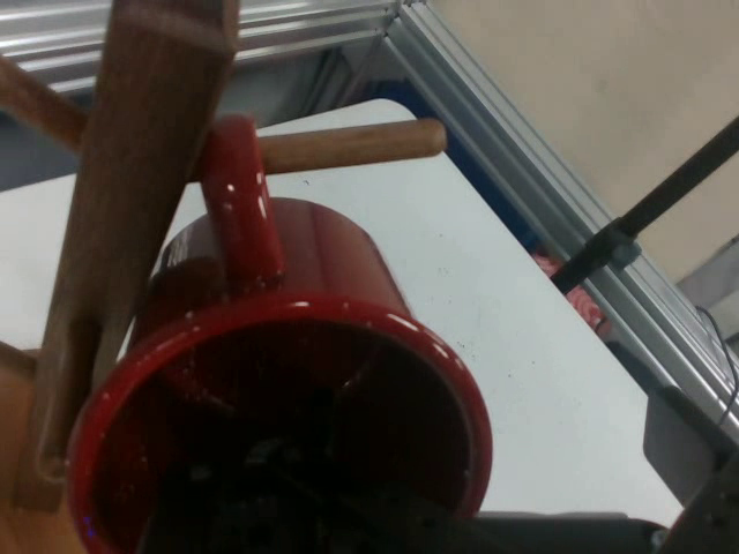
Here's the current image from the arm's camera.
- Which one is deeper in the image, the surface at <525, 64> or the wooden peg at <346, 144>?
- the surface at <525, 64>
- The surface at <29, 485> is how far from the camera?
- It's 327 mm away.
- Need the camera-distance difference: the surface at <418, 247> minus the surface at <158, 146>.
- 459 mm.
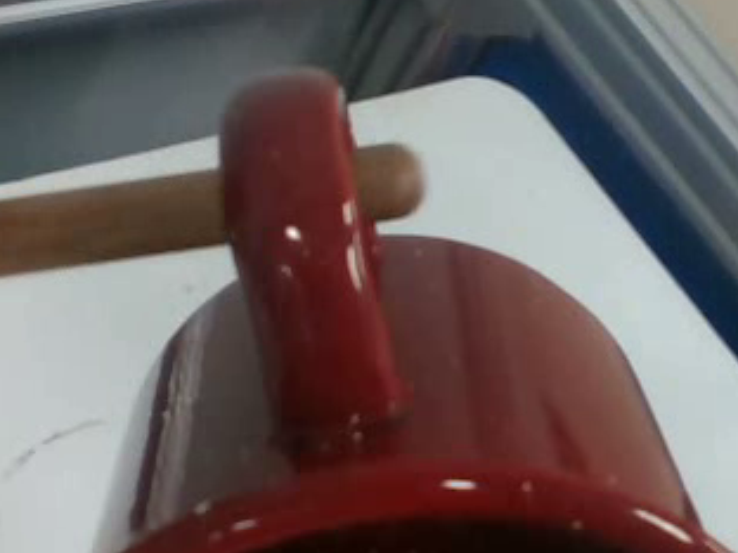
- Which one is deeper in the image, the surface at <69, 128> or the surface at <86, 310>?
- the surface at <69, 128>
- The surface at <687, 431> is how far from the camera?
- It's 609 mm away.
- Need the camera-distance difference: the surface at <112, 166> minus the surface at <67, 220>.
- 404 mm.
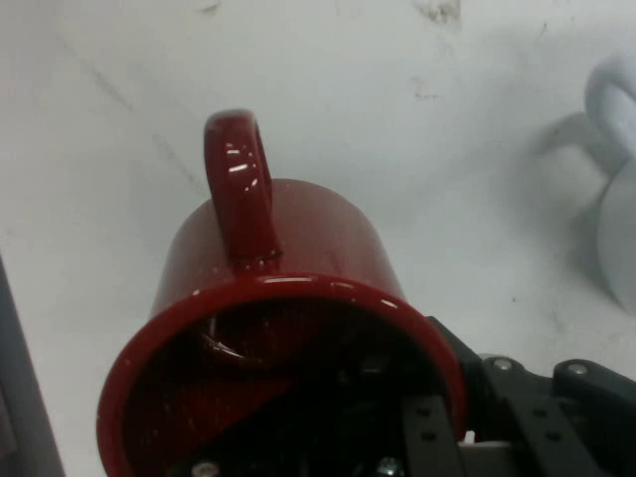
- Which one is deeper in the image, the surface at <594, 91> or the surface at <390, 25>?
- the surface at <390, 25>
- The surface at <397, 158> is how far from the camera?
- It's 295 mm away.
